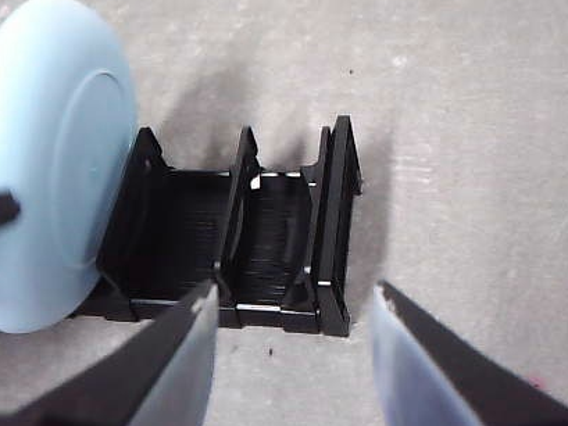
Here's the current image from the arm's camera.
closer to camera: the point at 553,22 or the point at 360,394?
the point at 360,394
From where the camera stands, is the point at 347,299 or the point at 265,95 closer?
the point at 347,299
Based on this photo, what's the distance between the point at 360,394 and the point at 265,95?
25.1cm
